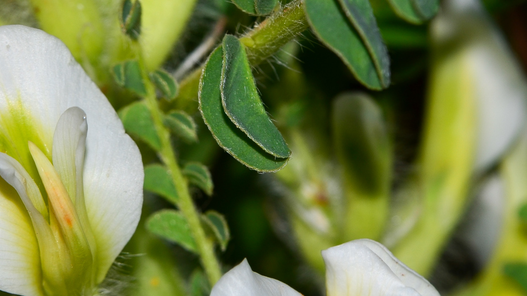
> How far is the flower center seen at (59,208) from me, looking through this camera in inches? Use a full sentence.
The distance from the camera to the flower center seen at (59,208) comes out to 2.6 inches.
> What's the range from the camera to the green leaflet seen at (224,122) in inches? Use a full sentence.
Measured from the camera, the green leaflet seen at (224,122) is 2.8 inches away.
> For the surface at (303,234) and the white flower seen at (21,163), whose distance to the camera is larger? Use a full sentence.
Depth comparison of the surface at (303,234) and the white flower seen at (21,163): the farther is the surface at (303,234).
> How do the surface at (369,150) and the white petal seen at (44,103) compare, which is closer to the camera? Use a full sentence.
Of the surface at (369,150) and the white petal seen at (44,103), the camera is closer to the white petal seen at (44,103).
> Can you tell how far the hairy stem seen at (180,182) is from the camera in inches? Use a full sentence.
Relative to the camera, the hairy stem seen at (180,182) sits at a depth of 3.1 inches.
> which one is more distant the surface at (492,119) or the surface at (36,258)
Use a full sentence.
In this photo, of the surface at (492,119) and the surface at (36,258), the more distant one is the surface at (492,119).
